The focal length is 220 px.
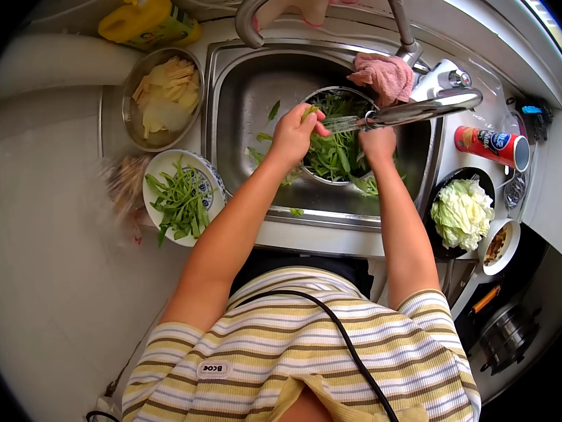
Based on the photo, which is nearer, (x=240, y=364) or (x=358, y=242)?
(x=240, y=364)

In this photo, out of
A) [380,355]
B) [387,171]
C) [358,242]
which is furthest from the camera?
[358,242]

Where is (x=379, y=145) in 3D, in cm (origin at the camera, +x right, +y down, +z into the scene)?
(19.7, -13.2, 38.6)

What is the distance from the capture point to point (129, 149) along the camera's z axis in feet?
1.491

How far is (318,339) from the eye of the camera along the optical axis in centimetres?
19.7

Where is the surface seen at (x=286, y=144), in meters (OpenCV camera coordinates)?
(0.008, -0.100, 0.316)

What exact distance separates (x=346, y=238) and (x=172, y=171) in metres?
0.471

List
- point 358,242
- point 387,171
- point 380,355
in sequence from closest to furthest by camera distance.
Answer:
point 380,355, point 387,171, point 358,242

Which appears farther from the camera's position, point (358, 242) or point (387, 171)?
point (358, 242)

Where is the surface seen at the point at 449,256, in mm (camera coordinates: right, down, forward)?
(488, 129, 474)

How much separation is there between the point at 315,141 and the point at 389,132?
16.1 cm

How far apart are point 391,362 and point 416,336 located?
3.8 centimetres

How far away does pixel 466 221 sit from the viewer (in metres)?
0.353

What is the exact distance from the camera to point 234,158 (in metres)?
0.619

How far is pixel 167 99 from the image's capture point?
0.395 metres

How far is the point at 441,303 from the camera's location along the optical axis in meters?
0.201

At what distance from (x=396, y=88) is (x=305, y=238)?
399 millimetres

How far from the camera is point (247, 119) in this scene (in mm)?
594

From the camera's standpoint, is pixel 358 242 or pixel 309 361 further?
pixel 358 242

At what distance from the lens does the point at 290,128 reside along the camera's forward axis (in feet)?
1.022

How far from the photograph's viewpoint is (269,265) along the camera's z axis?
505 millimetres

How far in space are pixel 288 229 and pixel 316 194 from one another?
5.84 inches

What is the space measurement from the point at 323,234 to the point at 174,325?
1.306ft
